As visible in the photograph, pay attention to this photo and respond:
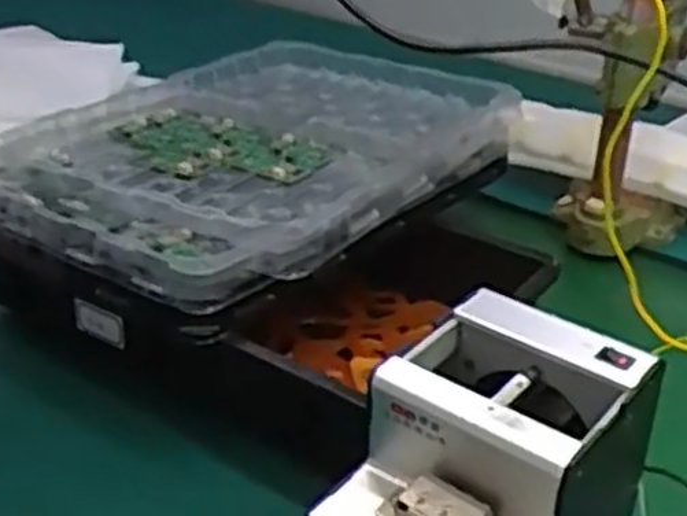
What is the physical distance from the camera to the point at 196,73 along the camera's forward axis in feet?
3.440

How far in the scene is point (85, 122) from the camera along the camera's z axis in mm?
955

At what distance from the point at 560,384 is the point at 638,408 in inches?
2.04

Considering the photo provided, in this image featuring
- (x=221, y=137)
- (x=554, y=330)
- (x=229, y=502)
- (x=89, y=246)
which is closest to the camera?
(x=554, y=330)

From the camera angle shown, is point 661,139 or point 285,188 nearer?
point 285,188

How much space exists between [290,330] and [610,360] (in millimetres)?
367

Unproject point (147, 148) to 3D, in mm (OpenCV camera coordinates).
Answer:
(-186, -104, 913)

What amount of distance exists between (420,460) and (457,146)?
482mm

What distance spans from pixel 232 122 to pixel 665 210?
49.7 centimetres

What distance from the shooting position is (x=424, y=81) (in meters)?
1.184

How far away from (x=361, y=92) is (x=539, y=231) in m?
0.280

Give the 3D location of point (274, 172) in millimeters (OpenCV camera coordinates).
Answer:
(-62, -77, 867)

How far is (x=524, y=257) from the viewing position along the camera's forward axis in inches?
34.95

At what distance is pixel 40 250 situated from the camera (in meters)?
0.769

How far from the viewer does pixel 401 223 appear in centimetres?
90.1

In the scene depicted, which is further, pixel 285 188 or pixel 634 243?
pixel 634 243

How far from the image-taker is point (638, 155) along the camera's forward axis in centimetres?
106.6

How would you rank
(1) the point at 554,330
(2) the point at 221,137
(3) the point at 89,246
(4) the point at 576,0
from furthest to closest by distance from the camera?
(4) the point at 576,0 > (2) the point at 221,137 > (3) the point at 89,246 > (1) the point at 554,330

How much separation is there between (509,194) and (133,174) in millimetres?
502

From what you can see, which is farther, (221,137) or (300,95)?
(300,95)

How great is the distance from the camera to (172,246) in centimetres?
75.2

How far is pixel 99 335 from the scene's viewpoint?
2.657ft

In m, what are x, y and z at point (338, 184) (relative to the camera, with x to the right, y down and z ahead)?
(-0.005, -0.065, 0.844)
